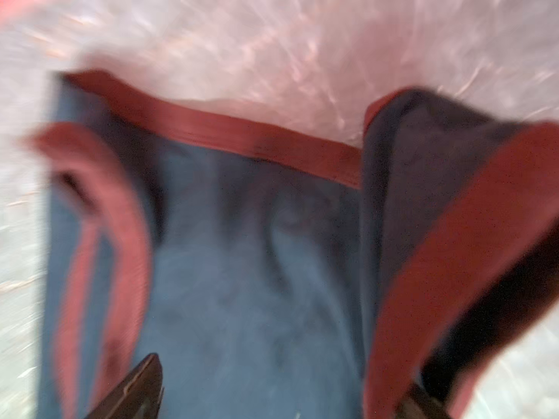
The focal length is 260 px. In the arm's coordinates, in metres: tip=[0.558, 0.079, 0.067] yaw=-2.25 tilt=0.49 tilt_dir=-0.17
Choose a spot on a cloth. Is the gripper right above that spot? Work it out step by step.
Cloth: at (315, 272)
Where the gripper would land: (279, 318)
Error right in the picture ≈ 0.019 m
Error up in the picture ≈ 0.024 m
Picture right, in the arm's axes = (cos(yaw), sin(yaw)) = (cos(-2.25), sin(-2.25)) = (-0.628, -0.778)
Picture up, in the arm's axes = (-sin(yaw), cos(yaw)) = (0.778, -0.628)
Move = error right × picture right + error up × picture up = 0.019 × (-0.628, -0.778) + 0.024 × (0.778, -0.628) = (0.007, -0.030) m
New position = tip + move = (0.558, 0.079) + (0.007, -0.030) = (0.565, 0.049) m
Distance to move = √(0.007² + (-0.030)²) = 0.031 m
Lined up (within 0.02 m)? 0.031 ≥ 0.02, so no
